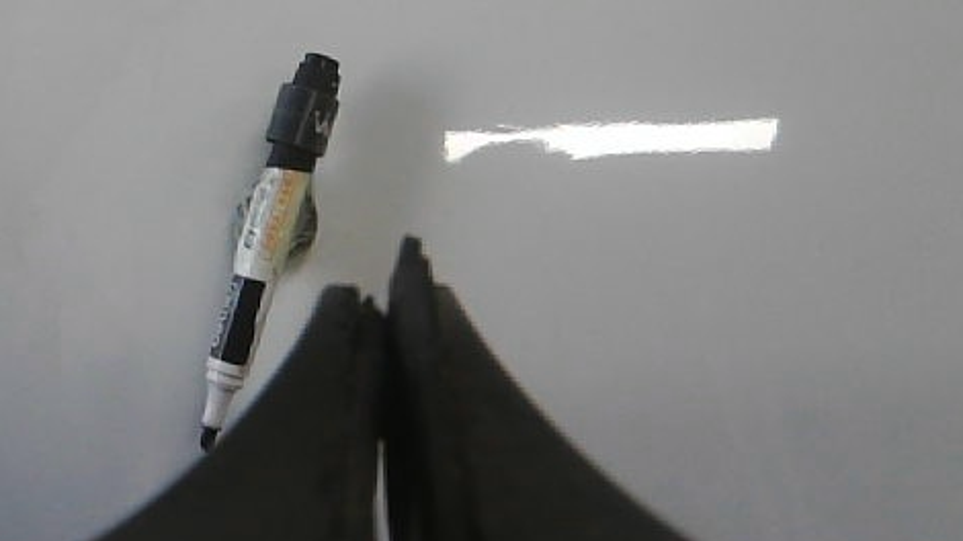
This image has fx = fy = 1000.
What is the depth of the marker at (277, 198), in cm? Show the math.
Physical span ≈ 14.3 cm
Edges: (202, 445), (322, 55)
Span in the image = √((322 - 202)² + (445 - 55)²) = 408 px
Depth = focal length × physical span / span in the image = 1000 × 14.3 / 408 = 35.0 cm
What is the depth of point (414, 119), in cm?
37.2
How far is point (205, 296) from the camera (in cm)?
36.4
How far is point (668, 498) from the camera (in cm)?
35.5
